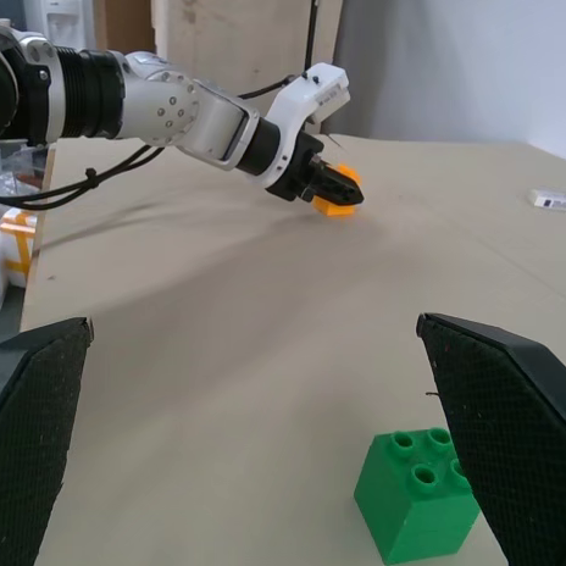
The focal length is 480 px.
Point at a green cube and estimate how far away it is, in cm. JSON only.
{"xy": [420, 494], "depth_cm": 16.8}
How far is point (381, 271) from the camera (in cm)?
38.7
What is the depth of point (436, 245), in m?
0.44
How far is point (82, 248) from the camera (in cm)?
37.3
